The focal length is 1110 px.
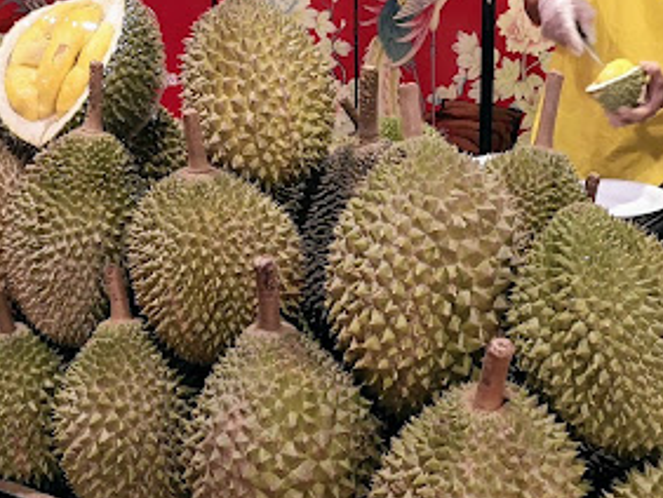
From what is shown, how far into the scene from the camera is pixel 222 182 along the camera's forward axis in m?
1.28

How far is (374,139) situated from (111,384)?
0.43 meters

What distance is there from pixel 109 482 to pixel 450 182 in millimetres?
499

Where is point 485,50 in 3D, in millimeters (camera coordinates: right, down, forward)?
(608, -783, 4354)

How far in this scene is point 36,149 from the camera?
4.84ft

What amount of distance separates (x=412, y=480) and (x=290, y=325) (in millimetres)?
237

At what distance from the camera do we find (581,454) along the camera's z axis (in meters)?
1.09

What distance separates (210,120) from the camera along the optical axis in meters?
1.36

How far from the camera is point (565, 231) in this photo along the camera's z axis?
111 cm

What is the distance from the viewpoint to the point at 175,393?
1256 millimetres

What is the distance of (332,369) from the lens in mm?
1137

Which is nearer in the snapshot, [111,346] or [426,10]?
[111,346]

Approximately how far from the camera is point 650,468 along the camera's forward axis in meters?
1.05

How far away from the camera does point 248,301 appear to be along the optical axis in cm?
124

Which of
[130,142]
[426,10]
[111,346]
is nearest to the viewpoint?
[111,346]

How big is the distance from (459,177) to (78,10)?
0.69 m

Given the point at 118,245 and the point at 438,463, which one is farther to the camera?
the point at 118,245

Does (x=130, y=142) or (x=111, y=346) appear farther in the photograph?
(x=130, y=142)

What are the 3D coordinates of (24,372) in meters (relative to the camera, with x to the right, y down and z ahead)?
(-0.37, 0.15, 1.35)

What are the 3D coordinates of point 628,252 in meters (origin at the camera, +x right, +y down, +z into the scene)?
(0.30, 0.00, 1.10)

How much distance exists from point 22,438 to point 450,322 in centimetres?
55

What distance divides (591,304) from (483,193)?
164 millimetres

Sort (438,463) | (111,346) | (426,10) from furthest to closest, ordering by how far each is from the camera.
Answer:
1. (426,10)
2. (111,346)
3. (438,463)
